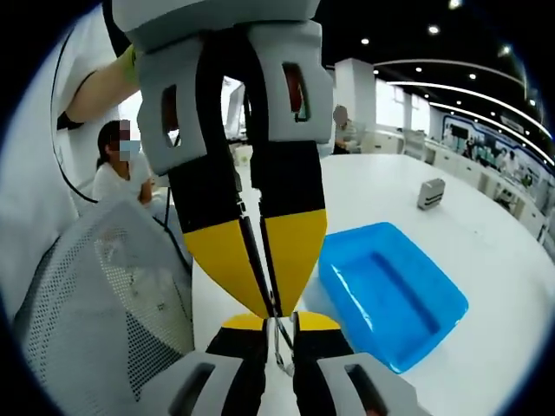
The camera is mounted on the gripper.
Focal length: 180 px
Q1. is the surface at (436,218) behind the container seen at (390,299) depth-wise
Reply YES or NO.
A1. YES

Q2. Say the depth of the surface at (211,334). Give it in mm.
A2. roughly 158 mm

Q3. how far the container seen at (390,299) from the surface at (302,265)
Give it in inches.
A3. roughly 7.4 in

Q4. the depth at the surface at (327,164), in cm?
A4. roughly 66.3 cm

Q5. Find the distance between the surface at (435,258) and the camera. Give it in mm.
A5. roughly 218 mm

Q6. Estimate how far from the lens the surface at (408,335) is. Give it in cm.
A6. roughly 13.1 cm

